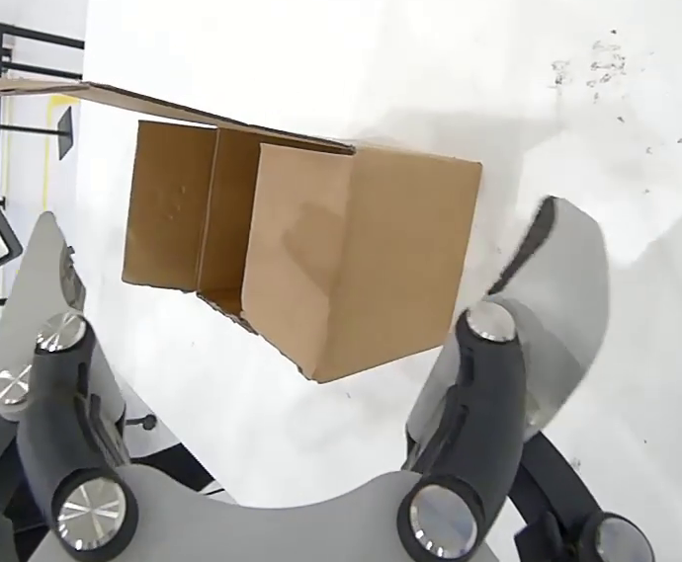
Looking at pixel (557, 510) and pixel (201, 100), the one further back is pixel (201, 100).
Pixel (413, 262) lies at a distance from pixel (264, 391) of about 18cm.
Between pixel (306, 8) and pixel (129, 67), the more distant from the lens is pixel (129, 67).
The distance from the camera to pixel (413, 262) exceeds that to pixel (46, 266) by 8cm.
